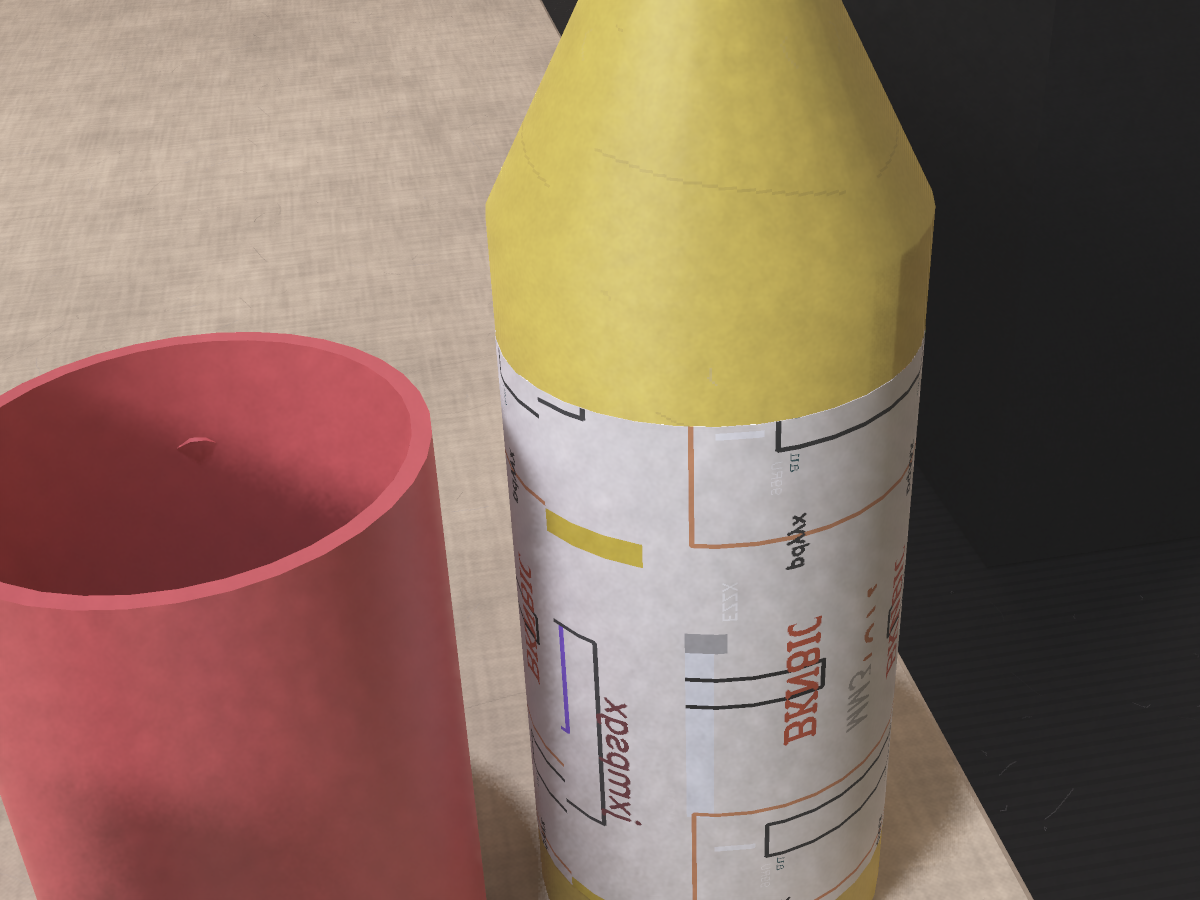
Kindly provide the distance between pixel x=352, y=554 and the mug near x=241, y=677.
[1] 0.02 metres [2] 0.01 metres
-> [1]
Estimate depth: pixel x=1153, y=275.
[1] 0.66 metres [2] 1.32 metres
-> [2]
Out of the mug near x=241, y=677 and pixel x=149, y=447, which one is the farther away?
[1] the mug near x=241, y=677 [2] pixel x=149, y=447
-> [2]
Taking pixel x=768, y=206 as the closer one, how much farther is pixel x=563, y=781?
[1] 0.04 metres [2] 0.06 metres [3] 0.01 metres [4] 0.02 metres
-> [2]
